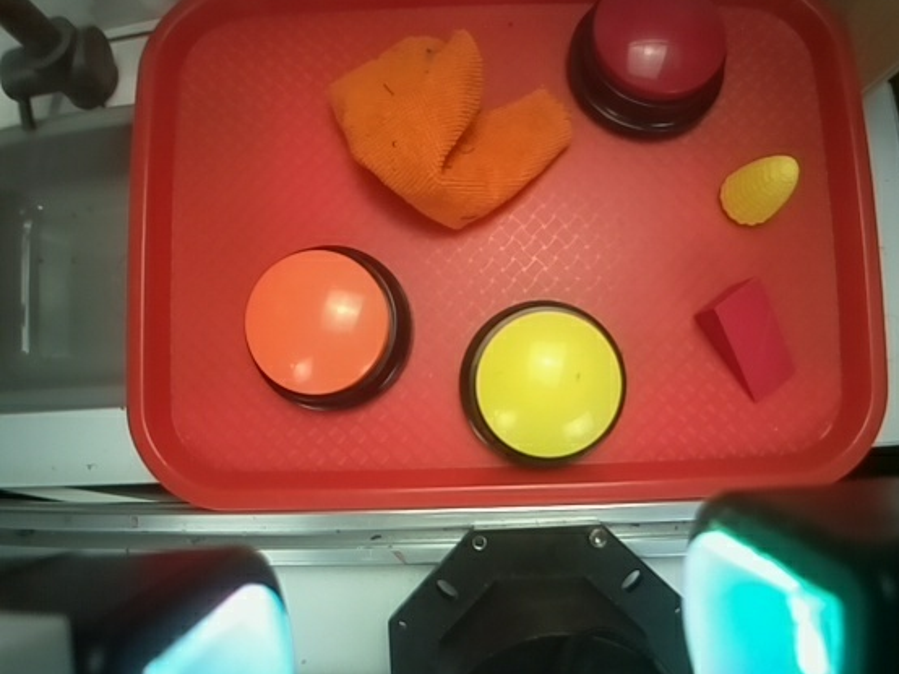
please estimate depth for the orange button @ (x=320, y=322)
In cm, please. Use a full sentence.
The depth of the orange button @ (x=320, y=322) is 24.9 centimetres.
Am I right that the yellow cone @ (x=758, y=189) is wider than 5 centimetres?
no
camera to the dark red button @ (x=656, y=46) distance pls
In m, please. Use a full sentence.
From the viewpoint of this photo, the dark red button @ (x=656, y=46) is 0.264 metres away.
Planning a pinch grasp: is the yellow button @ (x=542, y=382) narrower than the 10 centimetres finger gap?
yes
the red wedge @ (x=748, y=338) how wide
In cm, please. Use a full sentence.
The true width of the red wedge @ (x=748, y=338) is 3.5 centimetres.
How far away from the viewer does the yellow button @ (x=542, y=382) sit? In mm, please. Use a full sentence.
The yellow button @ (x=542, y=382) is at a depth of 252 millimetres.
